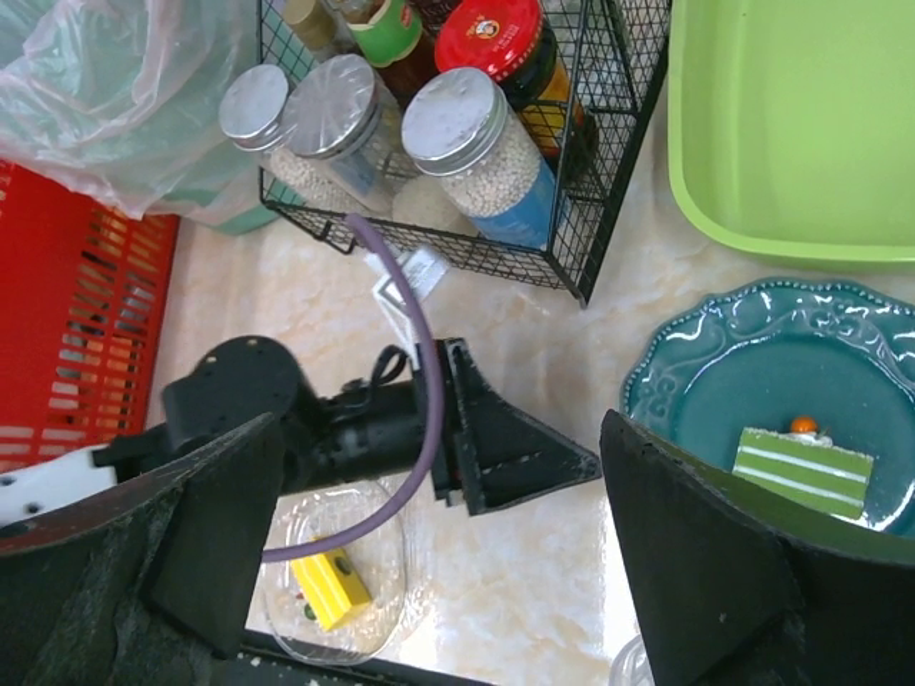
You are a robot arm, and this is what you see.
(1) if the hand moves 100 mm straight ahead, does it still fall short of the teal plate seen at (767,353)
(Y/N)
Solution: Y.
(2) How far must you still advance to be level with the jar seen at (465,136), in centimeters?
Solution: 18.0 cm.
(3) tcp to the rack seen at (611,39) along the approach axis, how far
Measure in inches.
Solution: 11.0 in.
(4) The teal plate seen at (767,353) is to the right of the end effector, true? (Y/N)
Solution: Y.
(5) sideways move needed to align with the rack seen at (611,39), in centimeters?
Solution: Right 9.8 cm.
